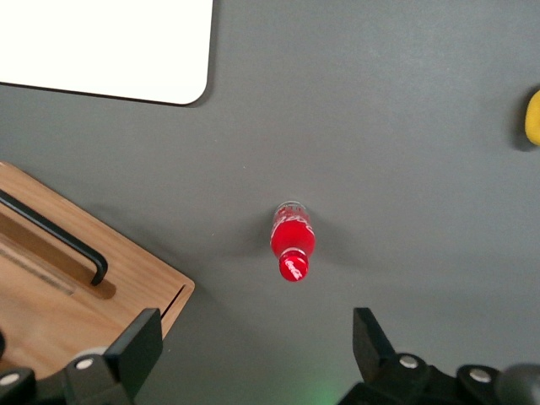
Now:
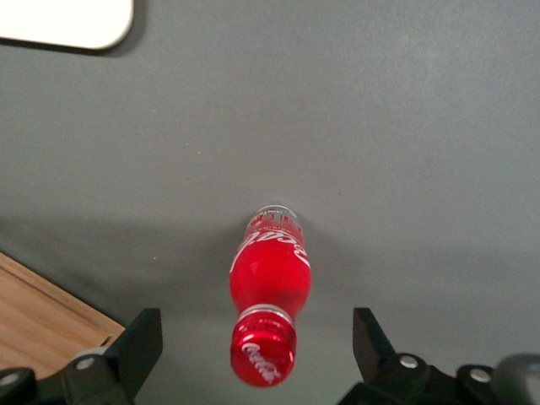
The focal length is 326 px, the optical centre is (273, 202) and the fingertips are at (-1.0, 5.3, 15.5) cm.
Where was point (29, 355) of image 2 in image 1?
[152, 290]
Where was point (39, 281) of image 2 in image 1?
[138, 248]
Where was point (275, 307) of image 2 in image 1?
[299, 249]
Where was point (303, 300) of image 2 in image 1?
[311, 250]
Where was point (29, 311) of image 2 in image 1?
[140, 265]
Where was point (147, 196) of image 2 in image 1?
[209, 194]
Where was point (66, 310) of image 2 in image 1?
[158, 266]
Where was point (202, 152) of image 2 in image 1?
[247, 167]
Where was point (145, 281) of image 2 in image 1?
[205, 249]
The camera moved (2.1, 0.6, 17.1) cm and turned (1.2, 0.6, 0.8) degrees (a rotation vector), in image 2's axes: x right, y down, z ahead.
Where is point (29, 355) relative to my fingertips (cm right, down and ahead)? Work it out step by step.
Same point in image 1: (152, 290)
Lens distortion: small
Corrected for the turn = (152, 290) rotated by (-1.2, -0.6, -0.8) degrees = (149, 299)
Parallax in x = 149 - 29 = 120 px
Pixels from centre = 149 - 273 = -124 px
Depth = (focal length * move right - pixels from centre * move ahead) / parallax = (326 * 2.1 - (-124) * 17.1) / 120 = (684.6 - (-2120.4)) / 120 = 2805 / 120 = 23.4 cm
Right of the camera ≈ -17.8 cm
Down from the camera ≈ 11.1 cm
From the fingertips = (right, down, depth) - fingertips = (-17.8, 11.1, 23.4) - (-1.0, 5.3, 15.5) = (-16.8, 5.8, 7.9) cm
Between the fingers? no
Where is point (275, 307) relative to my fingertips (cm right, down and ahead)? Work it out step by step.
Same point in image 1: (299, 249)
Lens distortion: small
Corrected for the turn = (299, 249) rotated by (-1.2, -0.6, -0.8) degrees = (296, 256)
Parallax in y = 256 - 307 = -51 px
Pixels from centre = 256 - 202 = 54 px
Depth = (focal length * move down - pixels from centre * move ahead) / parallax = (326 * 0.6 - 54 * 17.1) / (-51) = (195.6 - 923.4) / (-51) = -727.8 / (-51) = 14.3 cm
Right of the camera = (x - centre x) * depth / focal length = (275 - 273) * 14.3 / 326 = 0.1 cm
Down from the camera = (y - centre y) * depth / focal length = (307 - 202) * 14.3 / 326 = 4.6 cm
From the fingertips = (right, down, depth) - fingertips = (0.1, 4.6, 14.3) - (-1.0, 5.3, 15.5) = (1.1, -0.7, -1.2) cm
Between the fingers? yes
